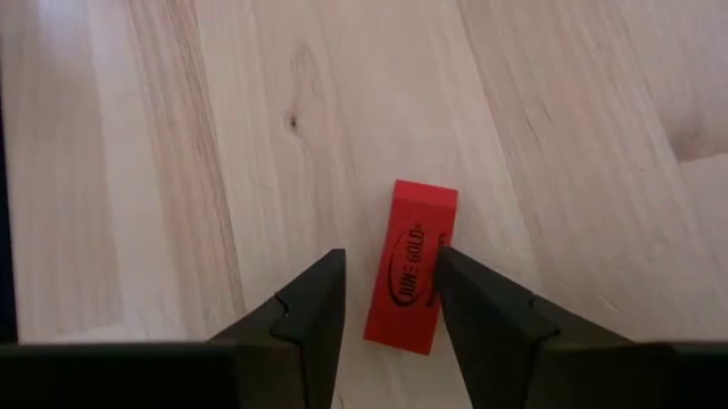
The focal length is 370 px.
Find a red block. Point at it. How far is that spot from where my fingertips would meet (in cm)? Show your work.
Where the fingertips would meet: pixel (398, 264), depth ≈ 10.9 cm
Red block: pixel (405, 300), depth ≈ 10.5 cm
Forward = object depth − fingertip depth = 10.5 − 10.9 = -0.4 cm
Right of the fingertips ≈ 0.2 cm
Down from the fingertips ≈ 0.9 cm
Straight-line distance = √(forward² + right² + down²) = √((-0.4)² + 0.2² + 0.9²) = 1.0 cm
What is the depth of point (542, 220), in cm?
10.5
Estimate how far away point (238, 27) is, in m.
0.128
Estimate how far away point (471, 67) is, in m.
0.114
